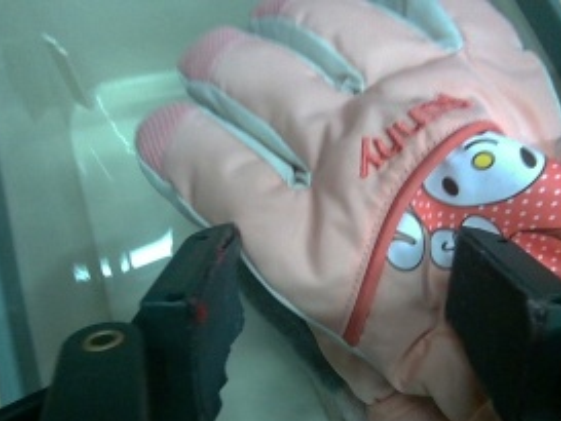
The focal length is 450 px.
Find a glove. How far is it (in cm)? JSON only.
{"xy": [362, 138], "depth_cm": 10.2}
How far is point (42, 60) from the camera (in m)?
0.168
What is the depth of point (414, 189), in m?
0.098
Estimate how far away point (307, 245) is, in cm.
10.4
